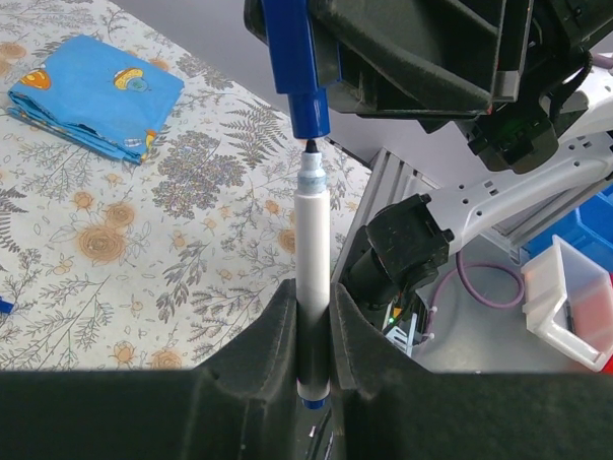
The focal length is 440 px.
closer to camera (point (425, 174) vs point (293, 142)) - Point (293, 142).
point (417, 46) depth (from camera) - 4.7 inches.
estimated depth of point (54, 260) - 16.3 inches.
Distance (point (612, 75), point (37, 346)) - 19.8 inches.
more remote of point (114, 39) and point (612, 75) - Point (114, 39).
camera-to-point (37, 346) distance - 14.4 inches.
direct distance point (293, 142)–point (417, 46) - 22.3 inches.
